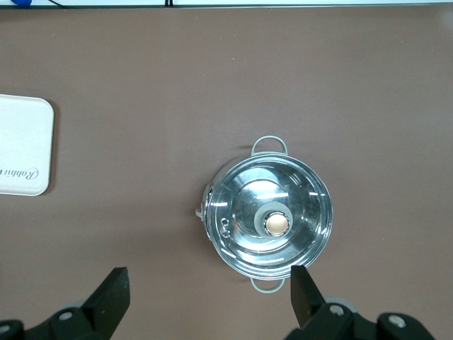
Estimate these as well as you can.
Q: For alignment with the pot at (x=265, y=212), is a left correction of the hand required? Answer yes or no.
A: No.
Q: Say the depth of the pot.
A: 48.4 cm or so.
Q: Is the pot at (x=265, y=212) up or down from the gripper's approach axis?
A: Move down.
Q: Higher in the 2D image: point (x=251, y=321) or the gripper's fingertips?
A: In the 2D image, the gripper's fingertips appear higher than point (x=251, y=321).
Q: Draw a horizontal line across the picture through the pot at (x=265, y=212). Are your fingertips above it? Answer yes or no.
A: No.
